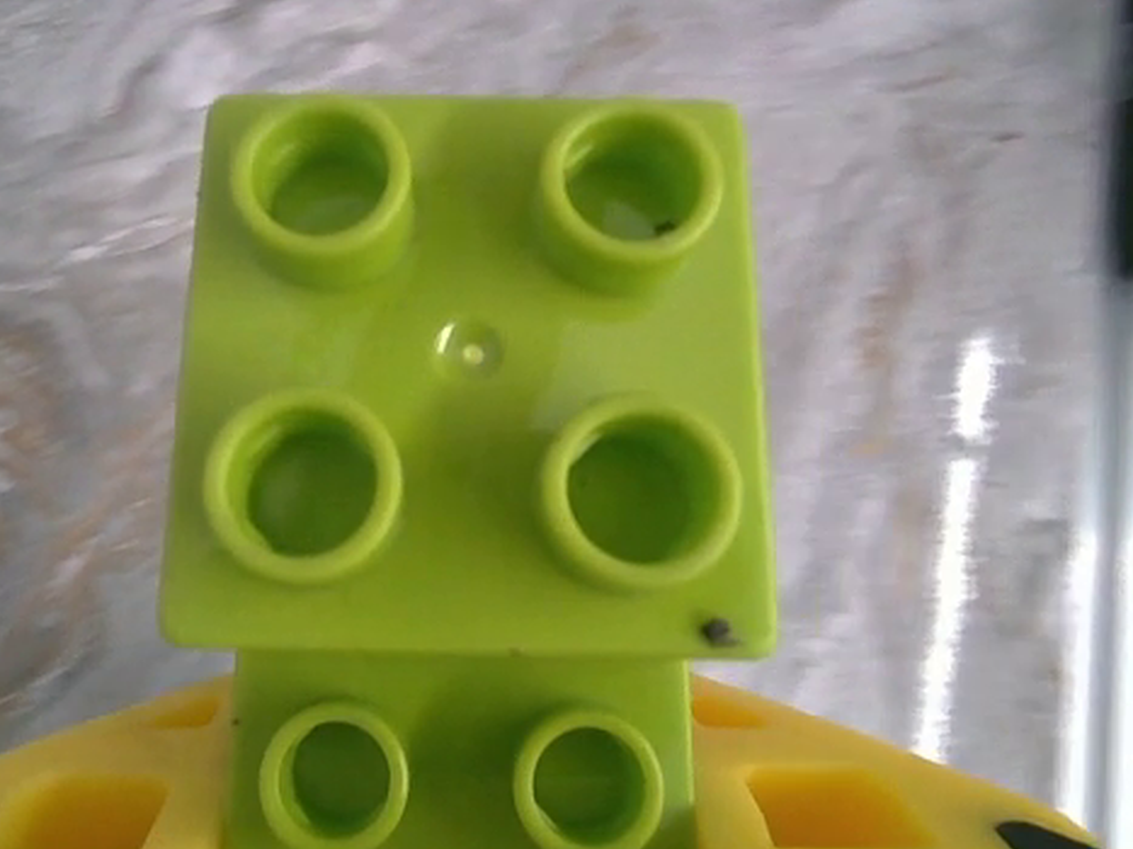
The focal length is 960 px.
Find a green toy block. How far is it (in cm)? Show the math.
Location: (471, 432)
Opposite edges: (184, 371), (759, 381)
Size in the image = sqrt((759 - 184)^2 + (381 - 371)^2) = 575 px
True size: about 3.2 cm
Depth = focal length * true size / size in the image = 960 * 3.2 / 575 = 5.3 cm
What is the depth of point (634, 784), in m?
0.062
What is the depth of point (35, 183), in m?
0.204
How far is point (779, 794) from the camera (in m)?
0.066
